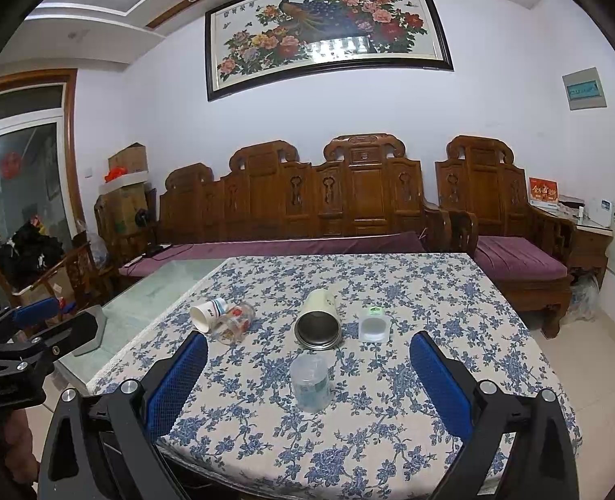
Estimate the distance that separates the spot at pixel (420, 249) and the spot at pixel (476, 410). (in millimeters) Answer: Somewhere around 1273mm.
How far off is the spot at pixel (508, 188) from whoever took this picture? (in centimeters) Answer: 121.8cm or so.
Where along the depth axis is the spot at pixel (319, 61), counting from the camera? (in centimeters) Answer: 135.3cm, roughly.
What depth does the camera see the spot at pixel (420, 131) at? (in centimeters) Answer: 136.0cm from the camera.
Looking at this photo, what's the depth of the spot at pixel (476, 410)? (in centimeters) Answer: That's 5.4cm.
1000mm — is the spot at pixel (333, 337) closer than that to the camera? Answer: yes
